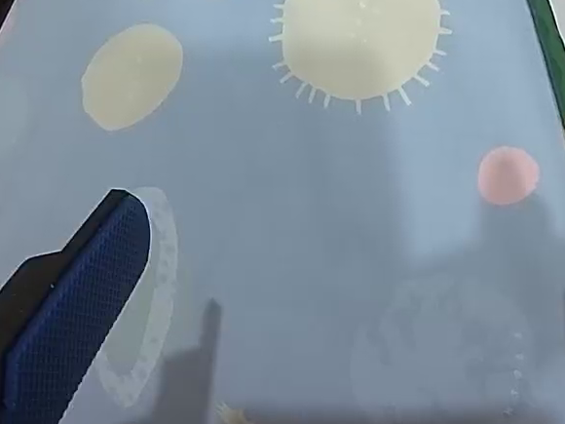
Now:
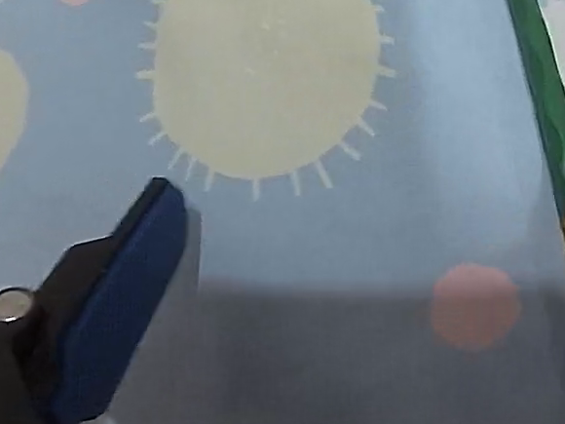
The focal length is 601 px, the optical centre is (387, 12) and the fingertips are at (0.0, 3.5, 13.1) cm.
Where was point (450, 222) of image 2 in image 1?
[489, 124]
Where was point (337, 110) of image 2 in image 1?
[413, 56]
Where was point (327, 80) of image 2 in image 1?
[406, 37]
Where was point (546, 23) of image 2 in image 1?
[551, 3]
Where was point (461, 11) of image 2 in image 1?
out of view
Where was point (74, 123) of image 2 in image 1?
[222, 71]
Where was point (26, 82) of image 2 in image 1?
[180, 46]
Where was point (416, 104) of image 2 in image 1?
[465, 53]
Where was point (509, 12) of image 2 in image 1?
out of view
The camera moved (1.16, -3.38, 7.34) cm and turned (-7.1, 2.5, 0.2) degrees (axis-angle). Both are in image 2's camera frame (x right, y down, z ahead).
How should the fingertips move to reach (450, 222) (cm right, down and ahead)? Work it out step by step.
Same point in image 1: (489, 124)
Lens distortion: small
Without the rotation = (489, 124) rotated by (7.1, -2.5, -0.2) degrees = (461, 48)
Parallax in y = 48 - 222 = -174 px
Pixels from centre = 48 - 12 = 36 px
Depth = (focal length · move down - pixels from centre · move ahead) / parallax = (601 · (-3.38) - 36 · 7.34) / (-174) = (-2031.38 - 264.24) / (-174) = -2295.62 / (-174) = 13.2 cm
Right of the camera ≈ 1.4 cm
Down from the camera ≈ 4.8 cm
Offset = (right, down, depth) - fingertips = (1.4, 4.8, 13.2) - (0.0, 3.5, 13.1) = (1.4, 1.3, 0.1) cm
Would closing now pinch that exact spot? maybe
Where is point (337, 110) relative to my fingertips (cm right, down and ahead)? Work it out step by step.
Same point in image 1: (413, 56)
Lens distortion: small
Without the rotation = (413, 56) rotated by (7.1, -2.5, -0.2) degrees = (387, -19)
Parallax in y = -19 - 110 = -129 px
Pixels from centre = -19 - 12 = -31 px
Depth = (focal length · move down - pixels from centre · move ahead) / parallax = (601 · (-3.38) - (-31) · 7.34) / (-129) = (-2031.38 - (-227.54)) / (-129) = -1803.84 / (-129) = 14.0 cm
Right of the camera = (x - centre x) · depth / focal length = (337 - 387) · 14.0 / 601 = -1.2 cm
Down from the camera = (y - centre y) · depth / focal length = (110 - 12) · 14.0 / 601 = 2.3 cm
Offset = (right, down, depth) - fingertips = (-1.2, 2.3, 14.0) - (0.0, 3.5, 13.1) = (-1.2, -1.2, 0.9) cm
Would closing now pinch that exact spot? maybe
